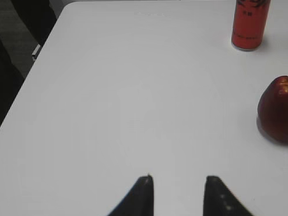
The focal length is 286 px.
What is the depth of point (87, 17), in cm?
58.9
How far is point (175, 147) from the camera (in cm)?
38.3
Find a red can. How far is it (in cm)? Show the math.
Pixel: (251, 20)
Edge pixels: (234, 18), (265, 21)
Apparent size = √((265 − 234)² + (21 − 18)²) = 31 px
Actual size ≈ 5.2 cm
Depth = focal length × actual size / apparent size = 286 × 5.2 / 31 = 48.0 cm
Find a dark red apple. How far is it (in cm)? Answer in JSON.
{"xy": [286, 109], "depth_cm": 34.1}
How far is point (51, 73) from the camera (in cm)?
47.9
